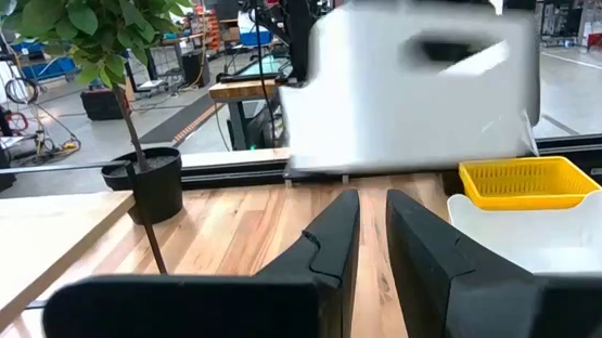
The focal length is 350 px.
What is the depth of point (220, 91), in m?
1.643
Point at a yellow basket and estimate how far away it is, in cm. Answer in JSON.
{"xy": [527, 184], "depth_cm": 53.6}
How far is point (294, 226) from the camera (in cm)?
54.0
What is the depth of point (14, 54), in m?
3.487
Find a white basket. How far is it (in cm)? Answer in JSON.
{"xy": [577, 239], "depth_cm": 42.6}
